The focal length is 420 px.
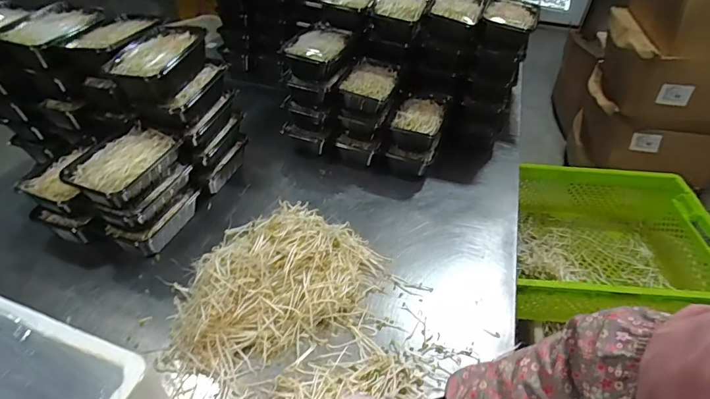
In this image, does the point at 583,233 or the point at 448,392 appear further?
the point at 583,233

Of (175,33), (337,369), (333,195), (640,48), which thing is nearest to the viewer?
(337,369)

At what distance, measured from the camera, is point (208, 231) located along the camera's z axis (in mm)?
848

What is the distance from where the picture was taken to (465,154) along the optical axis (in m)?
1.115

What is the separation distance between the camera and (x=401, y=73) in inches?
39.91

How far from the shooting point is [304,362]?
639mm

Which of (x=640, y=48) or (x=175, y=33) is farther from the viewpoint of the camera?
(x=640, y=48)

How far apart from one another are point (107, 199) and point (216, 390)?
13.55 inches

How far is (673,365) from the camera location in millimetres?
292

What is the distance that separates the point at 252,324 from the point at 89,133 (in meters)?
0.531

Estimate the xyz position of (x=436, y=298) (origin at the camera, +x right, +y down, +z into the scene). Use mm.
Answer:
(143, 174, 732)

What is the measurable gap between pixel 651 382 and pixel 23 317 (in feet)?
1.965

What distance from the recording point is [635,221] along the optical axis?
48.95 inches

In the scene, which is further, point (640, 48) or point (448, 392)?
point (640, 48)

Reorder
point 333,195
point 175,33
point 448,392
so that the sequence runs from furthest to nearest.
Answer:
point 333,195 > point 175,33 > point 448,392

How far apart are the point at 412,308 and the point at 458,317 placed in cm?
7.8

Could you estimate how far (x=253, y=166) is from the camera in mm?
983

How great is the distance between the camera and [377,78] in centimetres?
93.6

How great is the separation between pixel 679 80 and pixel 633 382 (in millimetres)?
1721

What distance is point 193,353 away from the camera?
2.053 ft

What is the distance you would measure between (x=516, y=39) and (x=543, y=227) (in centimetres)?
56.4

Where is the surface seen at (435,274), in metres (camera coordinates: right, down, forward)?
(0.148, 0.137, 0.764)

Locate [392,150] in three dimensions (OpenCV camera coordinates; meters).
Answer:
(0.088, -0.113, 0.961)
